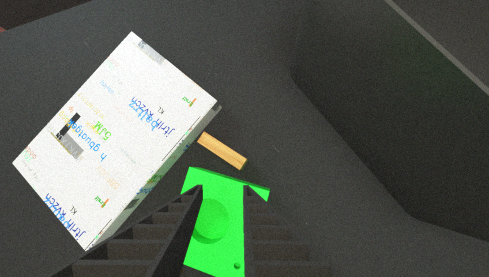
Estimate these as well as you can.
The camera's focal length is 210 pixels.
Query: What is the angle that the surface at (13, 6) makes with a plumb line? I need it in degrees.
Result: 0
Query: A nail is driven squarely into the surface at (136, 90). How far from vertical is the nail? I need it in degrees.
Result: 0
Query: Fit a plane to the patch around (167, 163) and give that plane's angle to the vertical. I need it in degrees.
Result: 1
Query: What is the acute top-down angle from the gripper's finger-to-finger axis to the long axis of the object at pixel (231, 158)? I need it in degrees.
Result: 32
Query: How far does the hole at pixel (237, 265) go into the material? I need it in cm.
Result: 0.7
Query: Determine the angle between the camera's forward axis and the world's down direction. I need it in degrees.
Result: 12
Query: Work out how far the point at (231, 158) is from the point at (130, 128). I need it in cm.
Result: 14.0
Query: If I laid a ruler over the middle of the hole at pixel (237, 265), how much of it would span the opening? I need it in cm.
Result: 0.7
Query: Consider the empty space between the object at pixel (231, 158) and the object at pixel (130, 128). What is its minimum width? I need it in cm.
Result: 1.0
